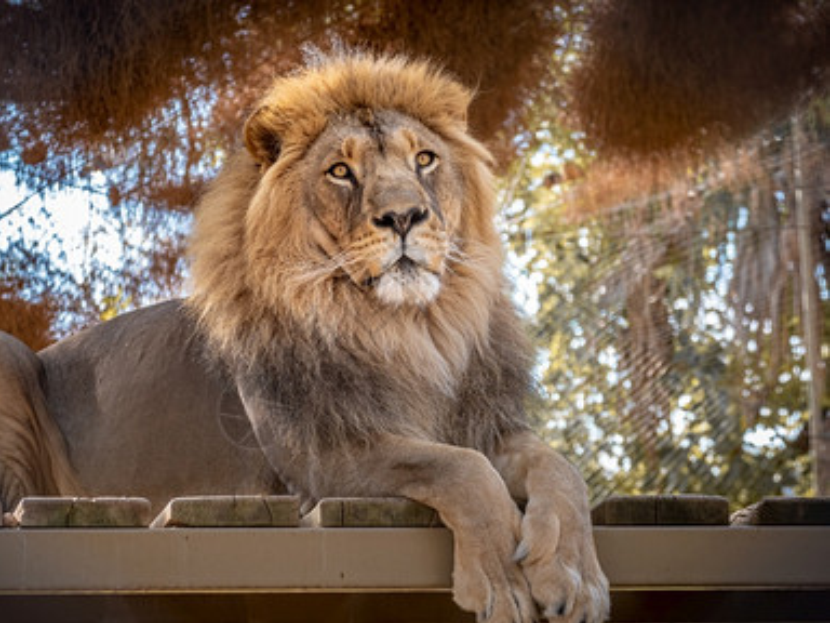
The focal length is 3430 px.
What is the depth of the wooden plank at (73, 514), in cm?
466.8
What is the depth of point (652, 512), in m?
4.852
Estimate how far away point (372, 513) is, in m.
4.777
